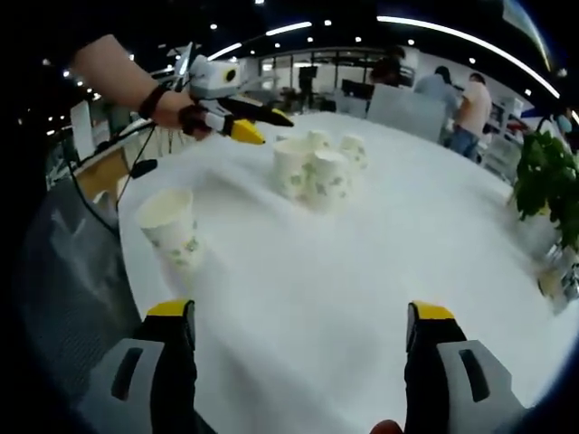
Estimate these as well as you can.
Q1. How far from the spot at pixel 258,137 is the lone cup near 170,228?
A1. Approx. 6.2 inches

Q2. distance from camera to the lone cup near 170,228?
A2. Approx. 6.0 inches

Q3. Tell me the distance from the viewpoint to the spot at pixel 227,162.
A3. Approx. 17.5 inches

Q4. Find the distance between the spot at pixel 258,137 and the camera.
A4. Approx. 9.2 inches

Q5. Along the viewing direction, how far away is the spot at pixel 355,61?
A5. Approx. 143.1 inches

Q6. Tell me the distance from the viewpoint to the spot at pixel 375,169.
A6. Approx. 16.8 inches

